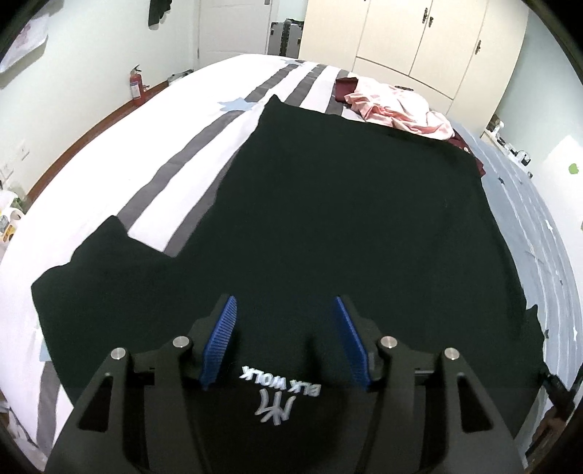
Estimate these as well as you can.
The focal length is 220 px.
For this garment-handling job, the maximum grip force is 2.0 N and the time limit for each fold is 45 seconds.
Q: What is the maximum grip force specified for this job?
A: The maximum grip force is 2.0 N.
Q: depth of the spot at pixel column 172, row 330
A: ~16.4 cm.
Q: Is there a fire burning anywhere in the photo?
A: No, there is no fire in the photo.
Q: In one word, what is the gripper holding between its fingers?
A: Nothing
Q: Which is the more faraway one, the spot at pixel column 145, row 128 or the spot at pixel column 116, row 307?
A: The spot at pixel column 145, row 128.
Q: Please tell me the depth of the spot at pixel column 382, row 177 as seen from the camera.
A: ~31.4 cm.
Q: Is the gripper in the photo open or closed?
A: Wide open
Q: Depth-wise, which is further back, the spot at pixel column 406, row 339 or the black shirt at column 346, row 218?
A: The black shirt at column 346, row 218.
